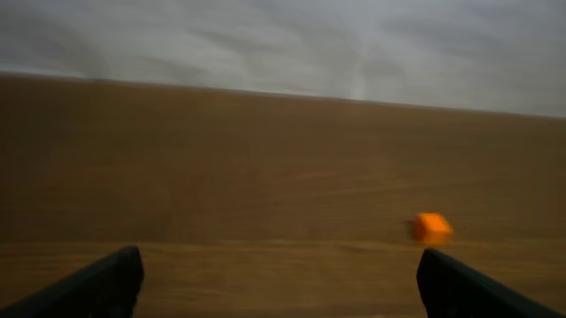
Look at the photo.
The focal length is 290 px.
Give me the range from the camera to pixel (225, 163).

The depth at pixel (225, 163) is 0.413 m.

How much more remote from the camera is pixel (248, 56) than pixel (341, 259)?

From the viewpoint, pixel (248, 56) is farther than pixel (341, 259) by approximately 0.265 m.

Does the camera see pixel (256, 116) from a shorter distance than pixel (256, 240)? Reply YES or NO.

NO.

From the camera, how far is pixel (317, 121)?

In camera coordinates, pixel (317, 121) has a depth of 0.548 m.

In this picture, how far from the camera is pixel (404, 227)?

The range from the camera to pixel (404, 227) is 0.356 m.

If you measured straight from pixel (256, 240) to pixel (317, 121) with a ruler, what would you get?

As the crow flies, pixel (256, 240) to pixel (317, 121) is 0.301 m.

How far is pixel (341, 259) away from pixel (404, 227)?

The straight-line distance between pixel (341, 259) and pixel (404, 227) is 0.104 m.

